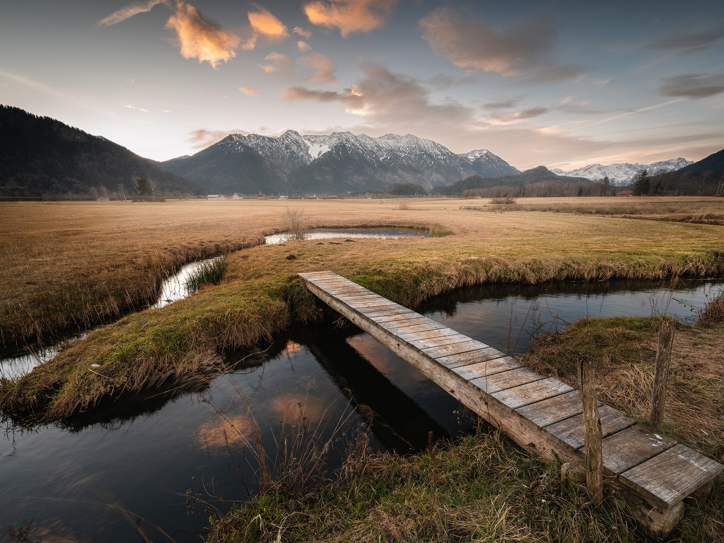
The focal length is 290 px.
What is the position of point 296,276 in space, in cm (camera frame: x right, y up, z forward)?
(-327, -26, 1451)

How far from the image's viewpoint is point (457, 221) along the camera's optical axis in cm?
4265

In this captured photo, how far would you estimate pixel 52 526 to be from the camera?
473 centimetres

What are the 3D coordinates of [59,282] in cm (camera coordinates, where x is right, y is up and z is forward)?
(-1509, -57, 1438)

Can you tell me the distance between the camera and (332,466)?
5.79 metres

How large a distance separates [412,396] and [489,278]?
1166 cm

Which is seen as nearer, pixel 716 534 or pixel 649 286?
pixel 716 534

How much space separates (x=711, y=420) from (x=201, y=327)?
12.6m

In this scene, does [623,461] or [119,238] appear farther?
[119,238]

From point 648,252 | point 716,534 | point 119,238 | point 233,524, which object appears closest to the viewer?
point 716,534

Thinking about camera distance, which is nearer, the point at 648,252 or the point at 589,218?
the point at 648,252

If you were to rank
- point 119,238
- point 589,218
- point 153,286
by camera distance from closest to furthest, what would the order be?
point 153,286 < point 119,238 < point 589,218

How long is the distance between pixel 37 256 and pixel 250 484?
24.9 metres

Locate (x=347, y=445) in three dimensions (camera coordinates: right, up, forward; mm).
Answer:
(-311, -3711, 6230)

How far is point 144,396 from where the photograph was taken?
26.2 ft

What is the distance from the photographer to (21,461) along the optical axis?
601 cm

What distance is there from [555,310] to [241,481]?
46.6ft

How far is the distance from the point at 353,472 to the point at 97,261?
22237 millimetres

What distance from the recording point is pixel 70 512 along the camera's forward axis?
4997 mm

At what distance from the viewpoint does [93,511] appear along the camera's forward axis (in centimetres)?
504

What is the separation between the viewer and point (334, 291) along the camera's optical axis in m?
11.3

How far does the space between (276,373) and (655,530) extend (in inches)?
335

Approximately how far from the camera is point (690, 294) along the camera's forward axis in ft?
51.1
